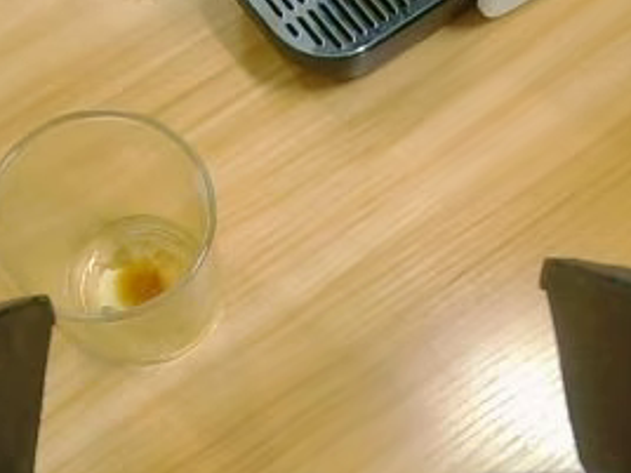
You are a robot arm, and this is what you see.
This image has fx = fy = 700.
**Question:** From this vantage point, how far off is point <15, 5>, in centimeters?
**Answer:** The camera is separated from point <15, 5> by 34.3 cm.

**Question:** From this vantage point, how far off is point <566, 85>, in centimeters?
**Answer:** The camera is separated from point <566, 85> by 35.2 cm.

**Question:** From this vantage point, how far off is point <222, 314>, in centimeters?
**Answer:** The camera is separated from point <222, 314> by 29.6 cm.

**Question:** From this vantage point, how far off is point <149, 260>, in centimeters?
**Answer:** The camera is separated from point <149, 260> by 29.9 cm.

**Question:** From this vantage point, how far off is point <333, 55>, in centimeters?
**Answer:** The camera is separated from point <333, 55> by 32.1 cm.

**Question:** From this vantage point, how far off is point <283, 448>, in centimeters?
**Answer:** The camera is separated from point <283, 448> by 27.7 cm.

